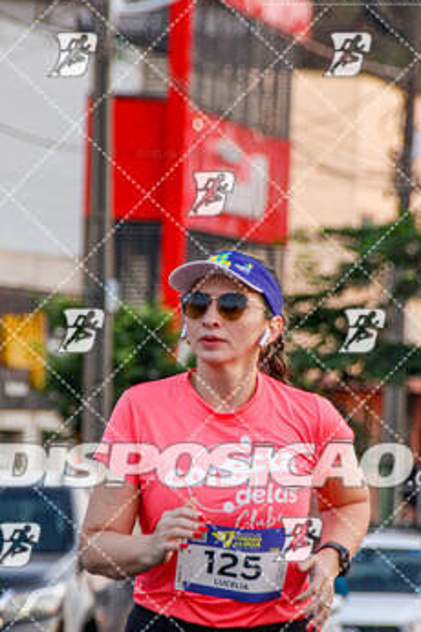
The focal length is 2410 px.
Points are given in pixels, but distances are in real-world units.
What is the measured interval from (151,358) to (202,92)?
6.44 m

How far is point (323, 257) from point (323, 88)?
1378 cm

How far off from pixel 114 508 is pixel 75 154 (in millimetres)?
27983

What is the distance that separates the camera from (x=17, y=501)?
14.4 meters

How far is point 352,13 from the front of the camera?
53.7 ft

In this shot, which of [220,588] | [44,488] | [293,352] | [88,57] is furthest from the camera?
[293,352]

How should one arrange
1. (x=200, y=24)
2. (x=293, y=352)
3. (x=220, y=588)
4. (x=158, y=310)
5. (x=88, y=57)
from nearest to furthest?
(x=220, y=588)
(x=88, y=57)
(x=293, y=352)
(x=158, y=310)
(x=200, y=24)

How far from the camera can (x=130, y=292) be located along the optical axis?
27.7m

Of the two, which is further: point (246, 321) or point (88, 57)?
point (88, 57)

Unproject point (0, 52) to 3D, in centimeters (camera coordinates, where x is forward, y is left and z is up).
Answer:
(3411, 296, 372)

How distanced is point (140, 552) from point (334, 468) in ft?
2.16

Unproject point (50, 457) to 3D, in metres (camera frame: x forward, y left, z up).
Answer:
(10.39, 0.69, -0.61)

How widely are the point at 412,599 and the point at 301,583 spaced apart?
1450cm

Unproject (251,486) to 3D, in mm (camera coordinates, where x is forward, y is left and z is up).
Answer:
(5981, -102, -423)

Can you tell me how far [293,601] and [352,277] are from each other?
13277 millimetres

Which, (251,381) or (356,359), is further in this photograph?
(356,359)

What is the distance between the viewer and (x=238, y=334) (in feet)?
19.8

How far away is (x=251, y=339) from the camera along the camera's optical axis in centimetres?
606

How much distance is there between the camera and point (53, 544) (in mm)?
14208

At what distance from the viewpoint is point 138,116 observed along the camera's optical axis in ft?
101

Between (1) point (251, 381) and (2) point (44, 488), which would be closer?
(1) point (251, 381)

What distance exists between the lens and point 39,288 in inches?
1258

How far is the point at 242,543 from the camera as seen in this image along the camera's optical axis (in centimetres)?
592
